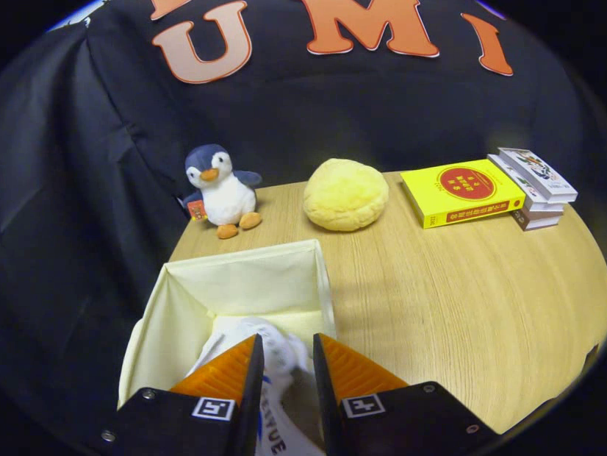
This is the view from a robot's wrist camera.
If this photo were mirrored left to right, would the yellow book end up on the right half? no
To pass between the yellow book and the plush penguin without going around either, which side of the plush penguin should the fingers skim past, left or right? right
